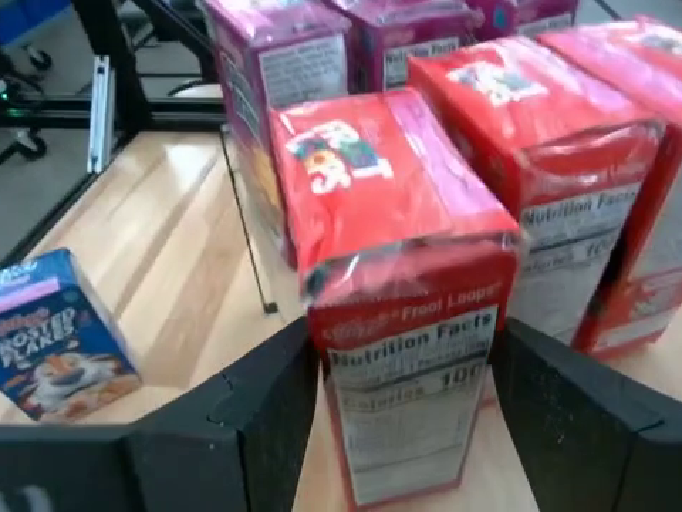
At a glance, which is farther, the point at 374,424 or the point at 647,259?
the point at 647,259

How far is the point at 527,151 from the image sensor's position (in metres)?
0.112

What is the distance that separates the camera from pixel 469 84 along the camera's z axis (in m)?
0.136

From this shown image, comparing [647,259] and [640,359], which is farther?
[640,359]

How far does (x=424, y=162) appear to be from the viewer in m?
0.104

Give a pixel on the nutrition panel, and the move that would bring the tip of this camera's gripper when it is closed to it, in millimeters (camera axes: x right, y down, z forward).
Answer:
[394, 377], offset (-4, 8, -7)

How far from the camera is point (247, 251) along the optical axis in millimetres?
495

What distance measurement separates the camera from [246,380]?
0.236 ft

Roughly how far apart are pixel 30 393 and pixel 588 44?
15.20 inches

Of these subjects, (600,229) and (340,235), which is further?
(600,229)

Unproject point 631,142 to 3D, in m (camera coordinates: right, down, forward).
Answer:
(0.078, -0.030, 0.118)

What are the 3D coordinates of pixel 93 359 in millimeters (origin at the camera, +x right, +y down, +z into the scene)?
(-178, 74, 336)

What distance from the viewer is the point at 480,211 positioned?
0.295ft

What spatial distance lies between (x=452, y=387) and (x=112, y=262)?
0.472 meters

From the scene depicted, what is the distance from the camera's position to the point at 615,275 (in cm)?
17.1

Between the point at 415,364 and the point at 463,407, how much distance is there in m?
0.031

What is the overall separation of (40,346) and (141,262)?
0.635 ft

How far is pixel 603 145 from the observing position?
11.6cm
